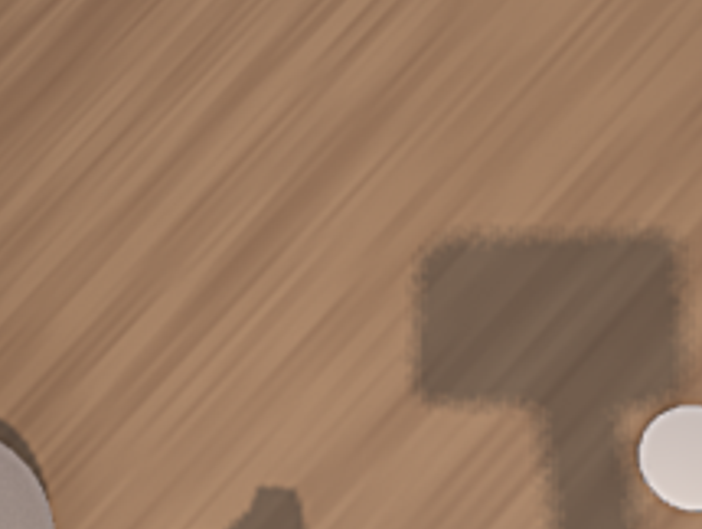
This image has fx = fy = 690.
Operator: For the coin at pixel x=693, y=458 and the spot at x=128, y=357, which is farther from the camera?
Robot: the spot at x=128, y=357
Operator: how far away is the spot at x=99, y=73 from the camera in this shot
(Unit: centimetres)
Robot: 20.6 centimetres
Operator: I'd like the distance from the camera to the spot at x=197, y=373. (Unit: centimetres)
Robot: 15.7 centimetres
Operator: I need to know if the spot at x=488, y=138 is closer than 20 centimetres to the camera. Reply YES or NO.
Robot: YES
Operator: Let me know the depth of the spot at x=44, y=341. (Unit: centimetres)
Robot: 17.5 centimetres
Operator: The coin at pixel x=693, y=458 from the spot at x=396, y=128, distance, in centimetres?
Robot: 9.8 centimetres
